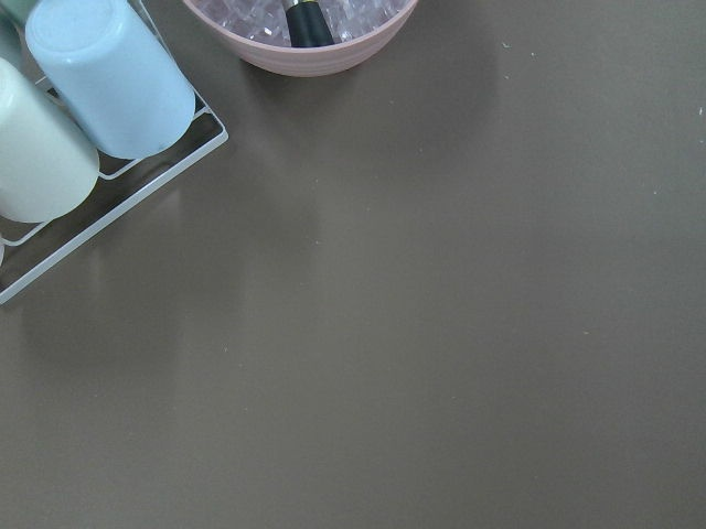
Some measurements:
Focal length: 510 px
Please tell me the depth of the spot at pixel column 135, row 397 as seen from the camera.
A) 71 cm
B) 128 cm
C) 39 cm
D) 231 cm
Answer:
C
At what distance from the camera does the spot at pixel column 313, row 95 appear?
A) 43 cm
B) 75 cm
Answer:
A
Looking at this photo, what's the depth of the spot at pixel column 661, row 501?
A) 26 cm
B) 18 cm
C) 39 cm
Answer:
C
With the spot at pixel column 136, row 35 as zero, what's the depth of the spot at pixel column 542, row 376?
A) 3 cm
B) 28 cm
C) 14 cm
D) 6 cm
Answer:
C
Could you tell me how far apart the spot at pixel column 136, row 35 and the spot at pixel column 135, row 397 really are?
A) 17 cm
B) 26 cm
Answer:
B
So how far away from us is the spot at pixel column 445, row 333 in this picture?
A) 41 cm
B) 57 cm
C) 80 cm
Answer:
A
